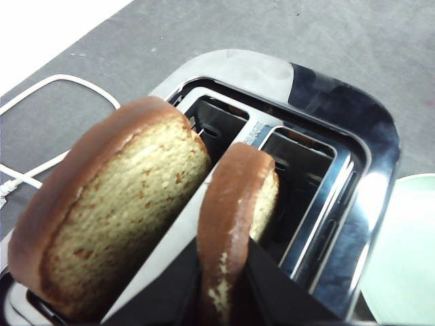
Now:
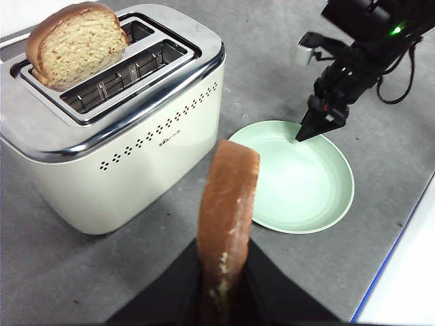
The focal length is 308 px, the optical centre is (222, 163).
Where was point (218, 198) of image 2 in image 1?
moved
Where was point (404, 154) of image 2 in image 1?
out of view
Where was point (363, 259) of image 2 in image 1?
out of view
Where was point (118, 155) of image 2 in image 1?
out of view
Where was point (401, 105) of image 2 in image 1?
out of view
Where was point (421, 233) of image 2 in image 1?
out of view
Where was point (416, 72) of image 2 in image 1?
out of view
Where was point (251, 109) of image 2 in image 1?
hidden
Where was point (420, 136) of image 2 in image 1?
out of view
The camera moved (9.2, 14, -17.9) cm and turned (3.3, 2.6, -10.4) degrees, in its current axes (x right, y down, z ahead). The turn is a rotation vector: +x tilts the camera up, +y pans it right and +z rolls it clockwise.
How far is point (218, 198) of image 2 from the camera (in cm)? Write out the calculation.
Same point in image 1: it moved, so can't triangulate
Depth by eye: about 8.9 cm
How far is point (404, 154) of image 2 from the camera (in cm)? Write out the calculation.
Same point in image 1: out of view, so can't triangulate
Depth by eye: about 53.7 cm
